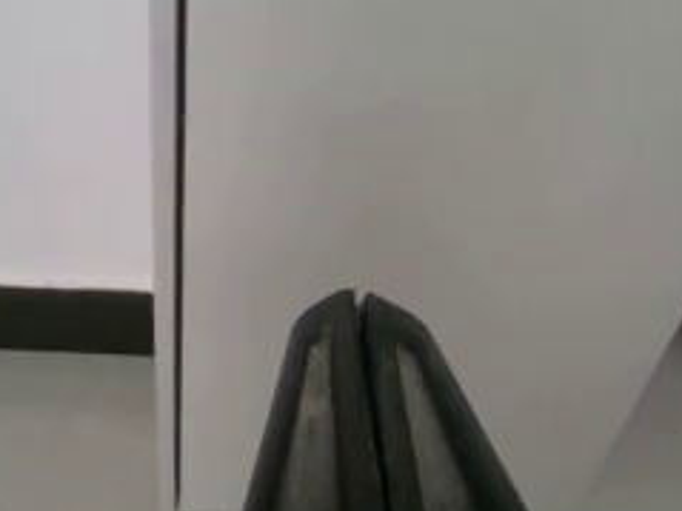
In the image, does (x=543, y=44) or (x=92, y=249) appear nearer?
(x=543, y=44)

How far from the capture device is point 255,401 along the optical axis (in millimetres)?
430

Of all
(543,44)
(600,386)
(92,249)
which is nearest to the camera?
(543,44)

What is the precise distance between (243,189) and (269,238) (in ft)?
0.085

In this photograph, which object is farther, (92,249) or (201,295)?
(92,249)

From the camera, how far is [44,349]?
0.671 meters

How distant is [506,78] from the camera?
0.327 m

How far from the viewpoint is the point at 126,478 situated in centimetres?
61.4

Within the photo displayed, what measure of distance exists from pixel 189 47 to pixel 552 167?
138 millimetres

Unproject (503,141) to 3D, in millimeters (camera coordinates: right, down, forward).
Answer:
(57, -40, 344)

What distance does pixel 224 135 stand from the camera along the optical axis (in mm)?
340

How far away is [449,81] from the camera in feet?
1.077

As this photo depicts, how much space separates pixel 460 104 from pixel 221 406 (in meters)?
0.186

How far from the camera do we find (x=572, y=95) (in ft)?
1.089

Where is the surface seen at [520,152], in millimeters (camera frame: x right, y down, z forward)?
(64, -36, 347)

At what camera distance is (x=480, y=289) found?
0.391m

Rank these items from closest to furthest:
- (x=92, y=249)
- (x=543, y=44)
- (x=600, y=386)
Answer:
(x=543, y=44), (x=600, y=386), (x=92, y=249)

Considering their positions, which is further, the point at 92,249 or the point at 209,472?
the point at 92,249

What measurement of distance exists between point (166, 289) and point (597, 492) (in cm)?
28.1

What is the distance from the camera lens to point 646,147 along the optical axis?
344 millimetres

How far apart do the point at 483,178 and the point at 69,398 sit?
0.407 m

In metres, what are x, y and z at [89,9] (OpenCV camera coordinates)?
(-0.146, -0.140, 0.541)

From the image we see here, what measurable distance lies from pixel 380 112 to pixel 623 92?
83mm
